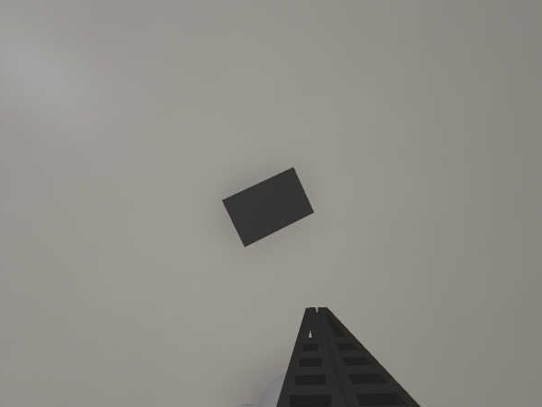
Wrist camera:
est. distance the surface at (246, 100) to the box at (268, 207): 4 inches.
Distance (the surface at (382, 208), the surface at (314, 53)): 7 inches.
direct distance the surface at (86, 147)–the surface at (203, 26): 6 inches.
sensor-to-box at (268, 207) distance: 8 inches.
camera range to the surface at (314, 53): 9 inches.
